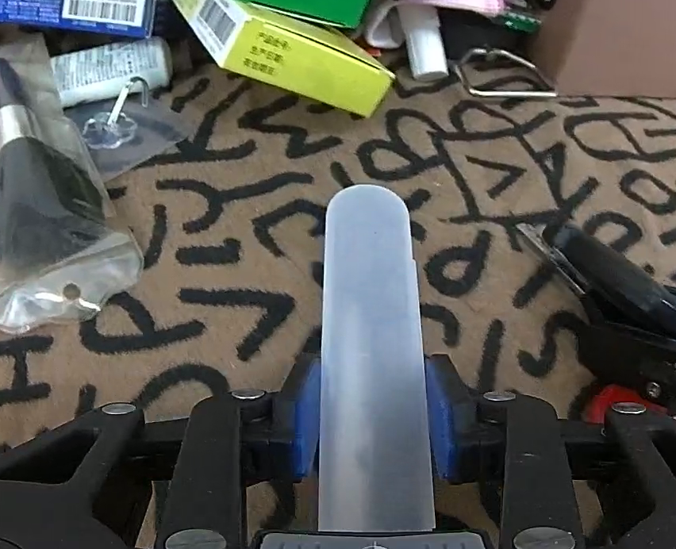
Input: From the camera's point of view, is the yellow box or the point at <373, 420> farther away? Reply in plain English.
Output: The yellow box is deeper.
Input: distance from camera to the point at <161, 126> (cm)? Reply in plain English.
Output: Approximately 23.1 centimeters.
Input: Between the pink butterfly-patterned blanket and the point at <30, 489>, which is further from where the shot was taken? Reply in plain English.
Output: I can't answer that: there isn't a pink butterfly-patterned blanket in the photo.
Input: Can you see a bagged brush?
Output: yes
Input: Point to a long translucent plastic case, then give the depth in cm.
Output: <368, 326>, 15.2 centimeters
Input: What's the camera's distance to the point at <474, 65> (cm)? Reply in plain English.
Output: 27.7 centimeters.
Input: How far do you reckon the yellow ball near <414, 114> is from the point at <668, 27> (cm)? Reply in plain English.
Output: This photo doesn't show any yellow ball.
